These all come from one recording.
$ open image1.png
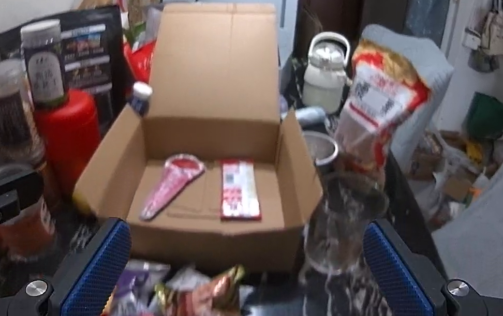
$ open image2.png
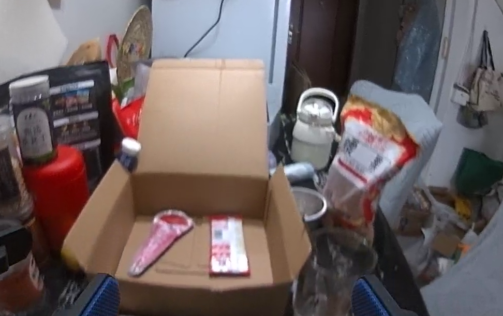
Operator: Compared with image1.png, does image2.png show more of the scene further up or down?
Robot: up
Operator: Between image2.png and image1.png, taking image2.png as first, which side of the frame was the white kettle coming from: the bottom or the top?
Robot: the bottom
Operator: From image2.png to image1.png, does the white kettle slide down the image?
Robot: no
